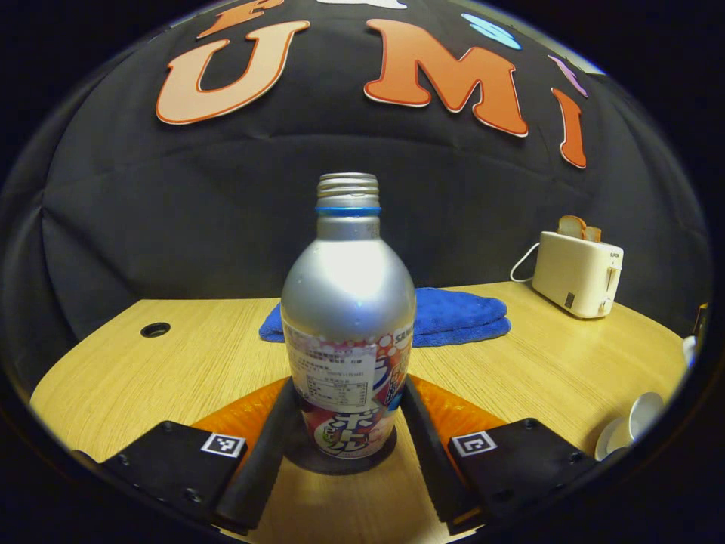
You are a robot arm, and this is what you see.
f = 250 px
[request] How far does the camera sit from the surface at (439, 445) (m)? Reply in plain English.
[reply] About 0.066m.
[request] If I'm looking through this camera, how far away is the surface at (197, 384) (m)? Reply in plain English.
[reply] About 0.171m.
[request] Say the depth of the surface at (291, 320). Measure in m. Reply in plain English.
[reply] About 0.088m.
[request] Is the surface at (213, 160) less than 0.6m away from where the picture was taken? (yes/no)
[reply] Yes
[request] Depth-wise, which is further back, the surface at (504, 282) or the surface at (313, 134)? Reply in plain English.
[reply] Looks like the surface at (504, 282).
[request] What distance separates the surface at (267, 328) from the camera (m)? Reply in plain English.
[reply] Somewhere near 0.266m.
